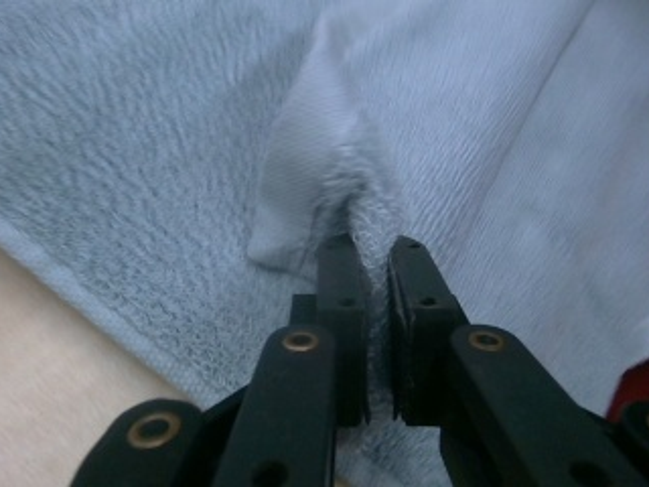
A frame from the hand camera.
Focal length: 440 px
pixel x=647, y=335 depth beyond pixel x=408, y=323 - 0.11 m
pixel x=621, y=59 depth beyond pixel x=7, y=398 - 0.13 m
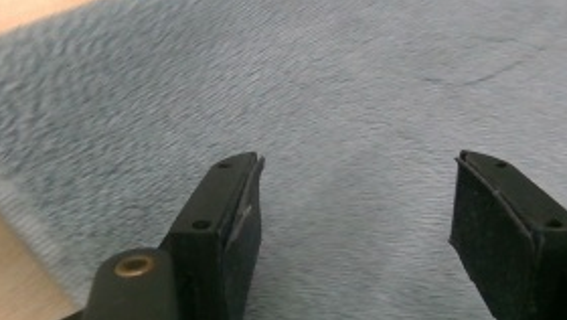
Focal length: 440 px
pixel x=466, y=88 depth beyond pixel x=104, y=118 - 0.05 m
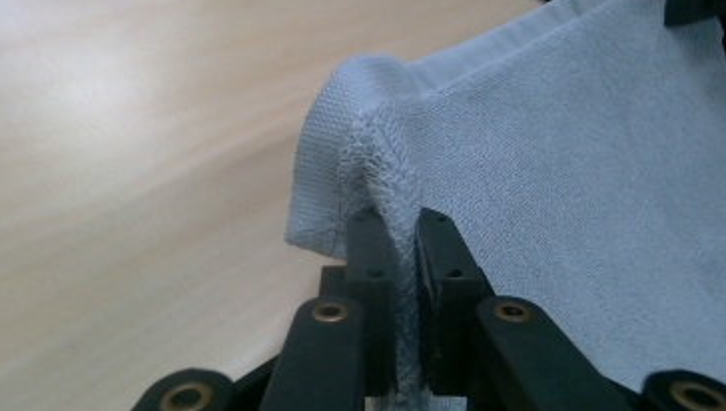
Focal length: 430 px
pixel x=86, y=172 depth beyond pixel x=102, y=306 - 0.04 m
